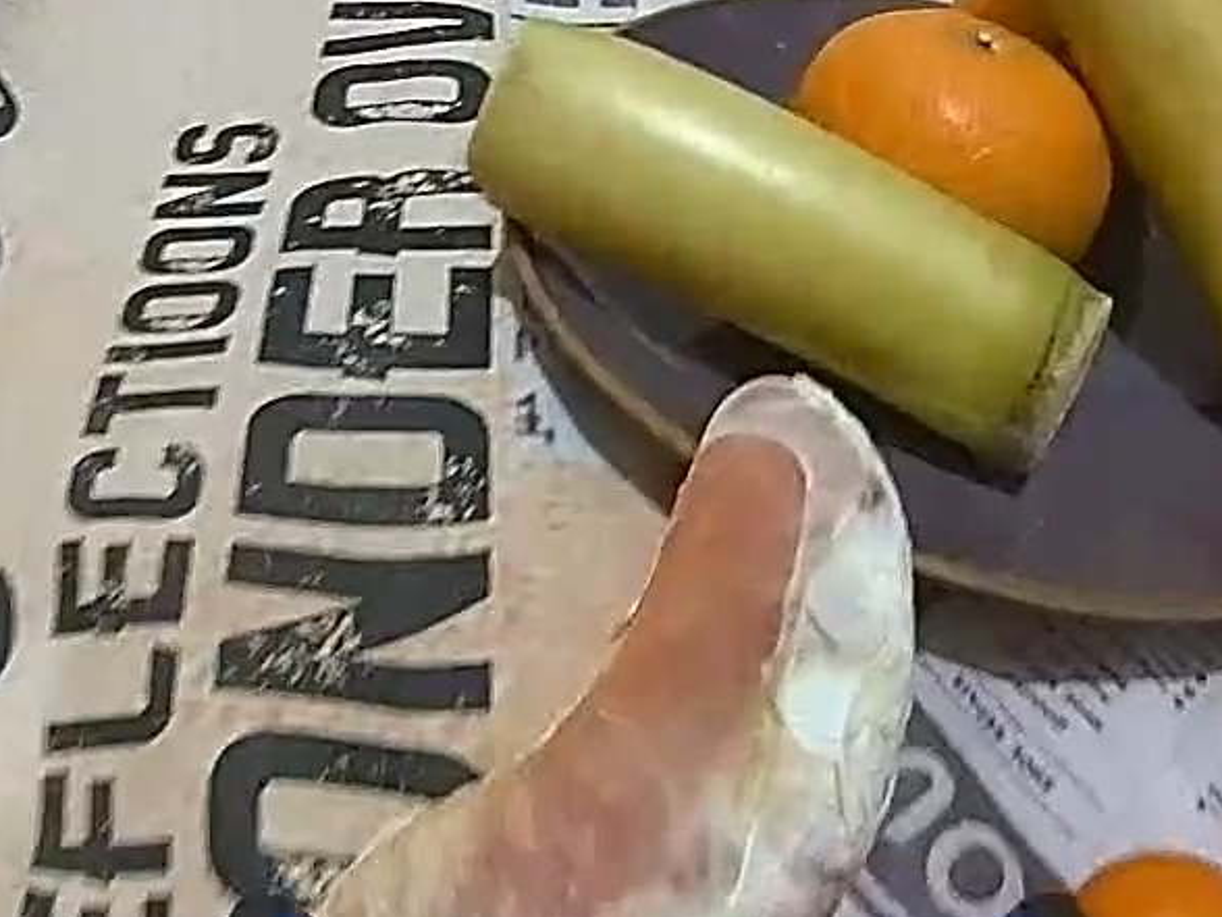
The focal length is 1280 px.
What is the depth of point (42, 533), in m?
0.190
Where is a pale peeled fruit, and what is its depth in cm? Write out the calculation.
Pixel: (688, 822)
Edge pixels: (581, 701), (832, 905)
Span in the image = sqrt((832 - 581)^2 + (905 - 701)^2) = 323 px
Actual span ≈ 4.2 cm
Depth = focal length * actual span / span in the image = 1280 * 4.2 / 323 = 16.6 cm
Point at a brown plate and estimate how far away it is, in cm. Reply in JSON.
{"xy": [1152, 512], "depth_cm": 21.2}
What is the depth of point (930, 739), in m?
0.191
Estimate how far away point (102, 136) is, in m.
0.253
